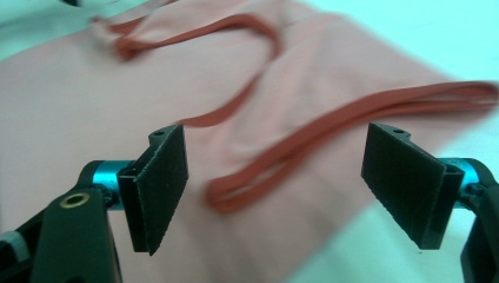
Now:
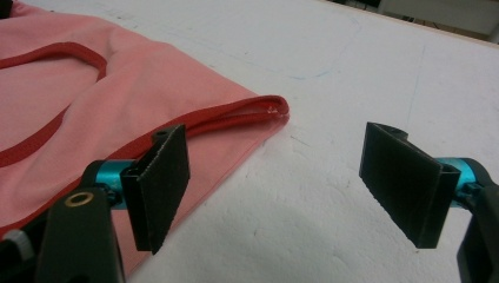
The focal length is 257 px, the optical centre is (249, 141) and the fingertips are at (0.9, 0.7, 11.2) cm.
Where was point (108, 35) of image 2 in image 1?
[281, 7]
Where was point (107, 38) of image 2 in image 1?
[281, 9]
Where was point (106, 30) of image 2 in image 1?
[279, 1]
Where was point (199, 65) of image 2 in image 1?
[379, 40]
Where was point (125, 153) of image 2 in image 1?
[315, 127]
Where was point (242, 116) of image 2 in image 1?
[438, 103]
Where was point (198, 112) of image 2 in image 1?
[388, 94]
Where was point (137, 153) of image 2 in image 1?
[326, 129]
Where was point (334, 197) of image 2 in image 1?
out of view
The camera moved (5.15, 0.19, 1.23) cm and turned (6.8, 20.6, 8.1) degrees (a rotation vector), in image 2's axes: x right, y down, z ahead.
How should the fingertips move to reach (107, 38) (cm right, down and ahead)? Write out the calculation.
Match in image 1: (281, 9)
Lens distortion: small
Corrected for the turn = (281, 9) rotated by (-6.8, -20.6, -8.1) degrees = (172, 46)
Parallax in x = 172 − 107 = 65 px
Pixels from centre = 172 − 249 = -77 px
Depth = (focal length × move right − pixels from centre × move ahead) ÷ parallax = (257 × 5.15 − (-77) × 1.23) ÷ 65 = (1323.55 − (-94.71)) ÷ 65 = 1418.26 ÷ 65 = 21.8 cm
Right of the camera ≈ -12.2 cm
Down from the camera ≈ -8.8 cm
From the fingertips = (right, down, depth) − fingertips = (-12.2, -8.8, 21.8) − (0.9, 0.7, 11.2) = (-13.1, -9.5, 10.6) cm
Is that point where the fingertips would close? no
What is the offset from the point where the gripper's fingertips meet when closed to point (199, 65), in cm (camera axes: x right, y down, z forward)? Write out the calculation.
Match in image 1: (379, 40)
Lens distortion: small
Corrected for the turn = (379, 40) rotated by (-6.8, -20.6, -8.1) degrees = (264, 73)
Parallax in x = 264 − 199 = 65 px
Pixels from centre = 264 − 249 = 15 px
Depth = (focal length × move right − pixels from centre × move ahead) ÷ parallax = (257 × 5.15 − 15 × 1.23) ÷ 65 = (1323.55 − 18.45) ÷ 65 = 1305.1 ÷ 65 = 20.1 cm
Right of the camera = (x − centre x) × depth ÷ focal length = (199 − 249) × 20.1 ÷ 257 = -3.9 cm
Down from the camera = (y − centre y) × depth ÷ focal length = (65 − 141) × 20.1 ÷ 257 = -5.9 cm
From the fingertips = (right, down, depth) − fingertips = (-3.9, -5.9, 20.1) − (0.9, 0.7, 11.2) = (-4.8, -6.6, 8.9) cm
Is that point where the fingertips would close? no
